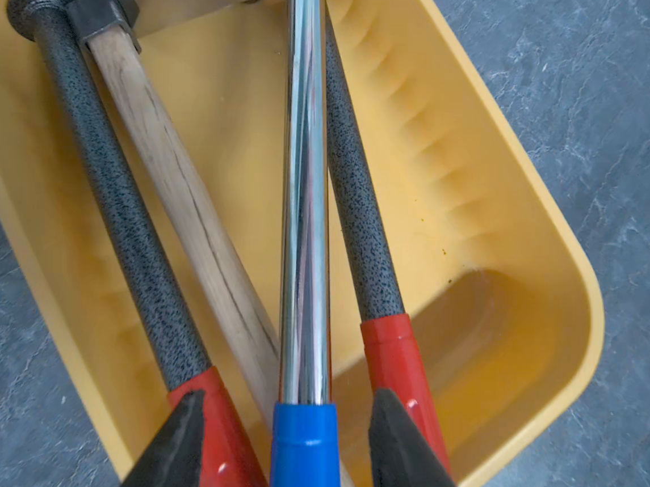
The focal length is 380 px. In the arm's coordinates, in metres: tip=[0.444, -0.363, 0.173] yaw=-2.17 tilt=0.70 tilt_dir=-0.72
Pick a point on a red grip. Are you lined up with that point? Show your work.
Red grip: pixel (233, 481)
Going straight down, the gripper lands at: (266, 365)
Error right in the picture ~ -0.014 m
Error up in the picture ~ -0.041 m
Picture right, in the arm's axes = (cos(yaw), sin(yaw)) = (cos(-2.17), sin(-2.17)) = (-0.564, -0.826)
Picture up, in the arm's axes = (-sin(yaw), cos(yaw)) = (0.826, -0.564)
Move = error right * picture right + error up * picture up = -0.014 * (-0.564, -0.826) + (-0.041) * (0.826, -0.564) = (-0.026, 0.035) m
Goal = tip + move = (0.444, -0.363) + (-0.026, 0.035) = (0.418, -0.328) m
Distance to move = sqrt((-0.026)**2 + 0.035**2) = 0.044 m
Lined up (within 0.02 m)? 0.044 >= 0.02, so no
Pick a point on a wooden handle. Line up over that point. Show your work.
Wooden handle: pixel (184, 195)
Going straight down, the gripper lands at: (266, 365)
Error right in the picture ~ -0.044 m
Error up in the picture ~ 0.079 m
Picture right, in the arm's axes = (cos(yaw), sin(yaw)) = (cos(-2.17), sin(-2.17)) = (-0.564, -0.826)
Picture up, in the arm's axes = (-sin(yaw), cos(yaw)) = (0.826, -0.564)
Move = error right * picture right + error up * picture up = -0.044 * (-0.564, -0.826) + 0.079 * (0.826, -0.564) = (0.090, -0.008) m
Goal = tip + move = (0.444, -0.363) + (0.090, -0.008) = (0.534, -0.371) m
Distance to move = sqrt(0.090**2 + (-0.008)**2) = 0.090 m
Already lined up (within 0.02 m)? 0.090 >= 0.02, so no
